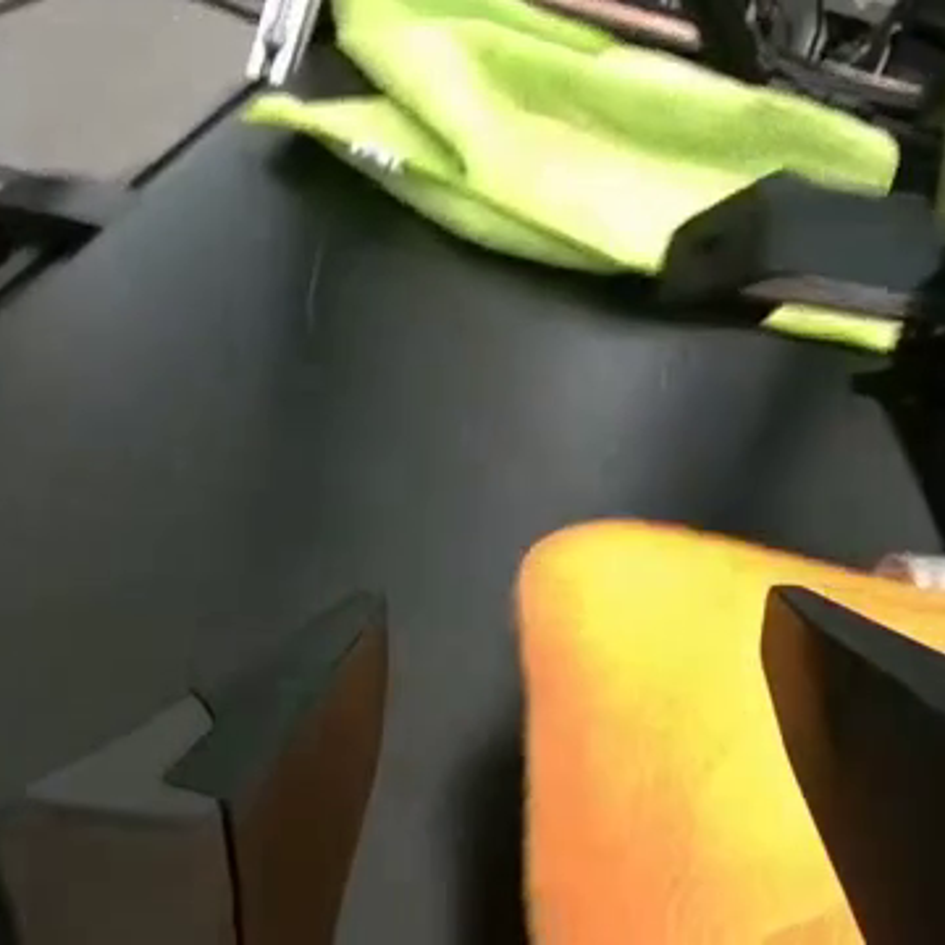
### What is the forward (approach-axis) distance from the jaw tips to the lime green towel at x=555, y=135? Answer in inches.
12.2 in

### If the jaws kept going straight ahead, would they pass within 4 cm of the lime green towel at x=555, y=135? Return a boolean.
False

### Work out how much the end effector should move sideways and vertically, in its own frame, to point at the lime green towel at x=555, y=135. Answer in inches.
Right 0.7 in and up 2.7 in

